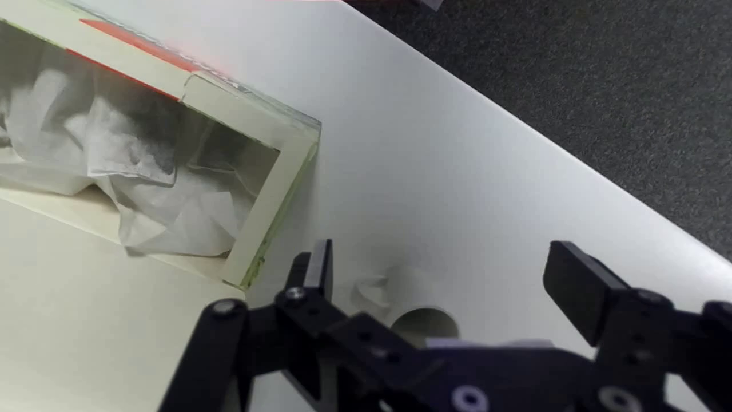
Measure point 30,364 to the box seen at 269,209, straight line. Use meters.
It comes to 0.229 m.

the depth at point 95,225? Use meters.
I'd estimate 0.303 m.

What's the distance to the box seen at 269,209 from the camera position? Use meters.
The camera is 0.291 m from the box seen at 269,209.

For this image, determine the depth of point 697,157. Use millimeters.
It's 1538 mm away.

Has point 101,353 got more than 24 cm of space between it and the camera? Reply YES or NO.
YES

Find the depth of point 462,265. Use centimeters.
It's 46.7 cm away.

